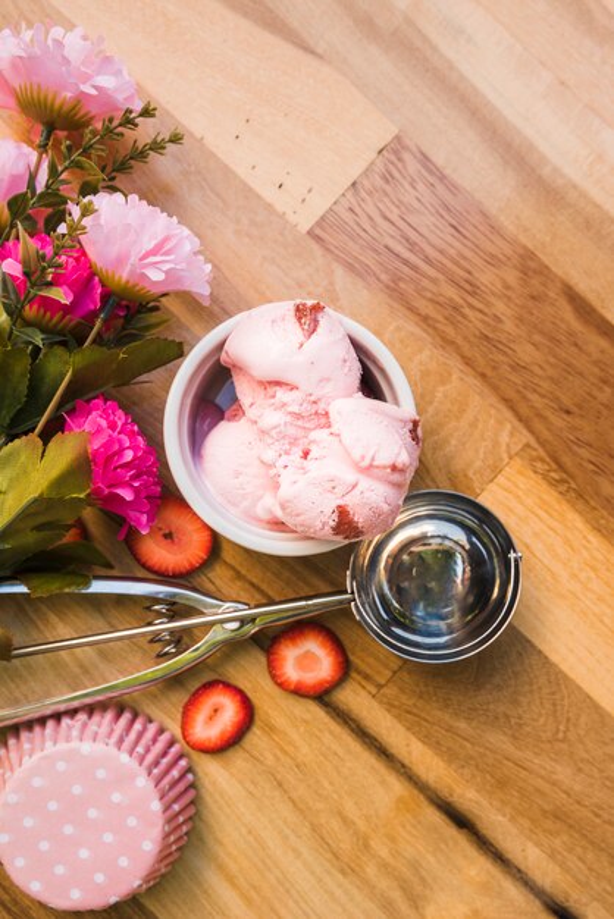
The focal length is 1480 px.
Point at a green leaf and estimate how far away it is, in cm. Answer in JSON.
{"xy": [90, 373], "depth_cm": 48.2}
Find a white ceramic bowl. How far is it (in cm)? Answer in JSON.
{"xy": [221, 389], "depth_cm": 53.3}
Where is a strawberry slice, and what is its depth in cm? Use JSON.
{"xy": [172, 540], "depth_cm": 54.9}
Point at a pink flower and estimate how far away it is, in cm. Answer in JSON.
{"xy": [119, 463], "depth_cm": 48.6}
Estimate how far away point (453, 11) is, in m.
0.556
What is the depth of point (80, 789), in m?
0.540
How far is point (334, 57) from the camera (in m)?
0.557
